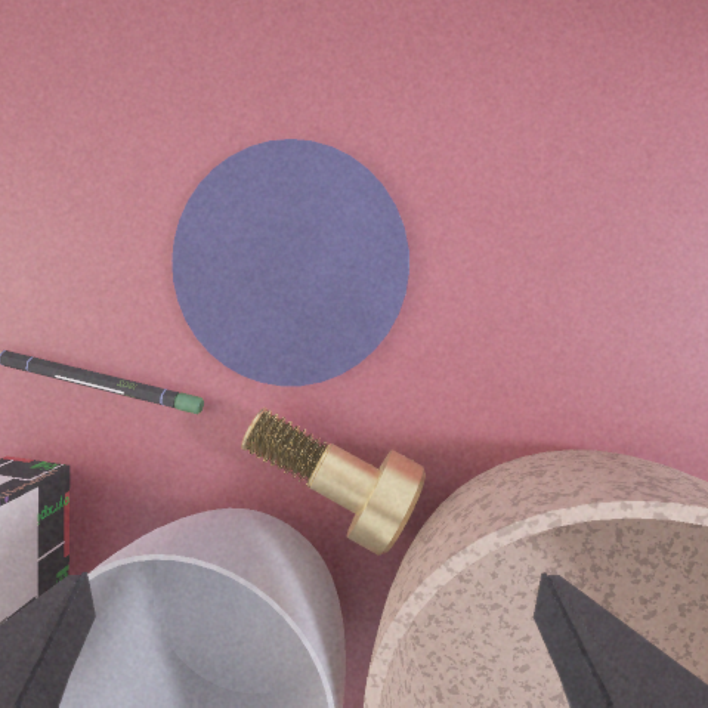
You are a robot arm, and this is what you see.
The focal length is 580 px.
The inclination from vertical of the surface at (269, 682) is 90°.
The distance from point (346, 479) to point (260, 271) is 9.1cm.
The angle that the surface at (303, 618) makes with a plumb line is 1°.
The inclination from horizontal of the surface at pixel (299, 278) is 0°.
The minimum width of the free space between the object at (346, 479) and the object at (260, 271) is 1.2cm.
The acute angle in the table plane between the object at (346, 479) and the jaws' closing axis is 26°.
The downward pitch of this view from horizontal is 79°.
